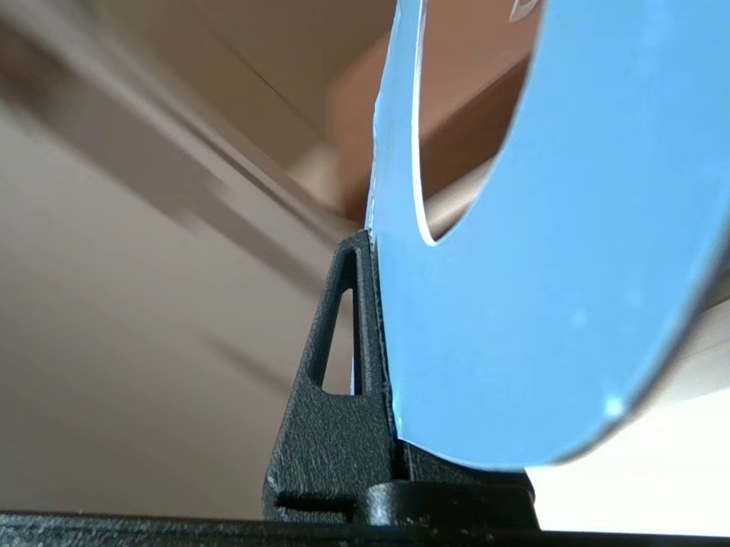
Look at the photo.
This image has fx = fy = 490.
**Question:** Does the gap between the lens and the spot at pixel (261,365) exceed 40 cm? Return a boolean.
**Answer:** True

**Question:** Does the gap between the lens and the spot at pixel (270,83) exceed 40 cm? Return a boolean.
**Answer:** True

**Question:** Does the gap between the lens and the spot at pixel (263,393) exceed 30 cm? Return a boolean.
**Answer:** True

**Question:** Does the gap between the lens and the spot at pixel (261,121) exceed 44 cm? Return a boolean.
**Answer:** True

